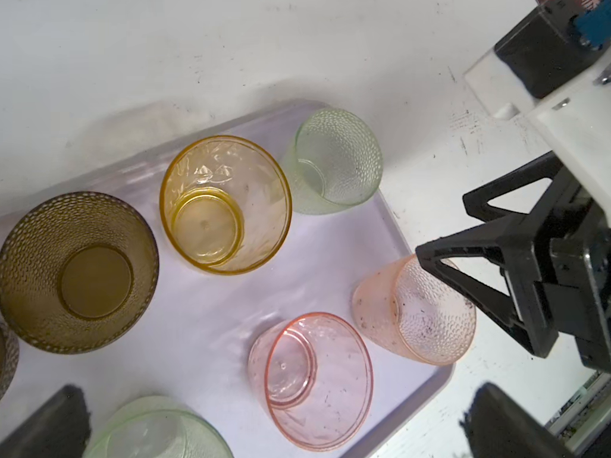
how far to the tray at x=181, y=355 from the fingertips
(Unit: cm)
22.9 cm away.
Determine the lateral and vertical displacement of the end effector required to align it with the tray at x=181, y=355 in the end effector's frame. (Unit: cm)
You'd move 7.0 cm to the left and 16.0 cm down.
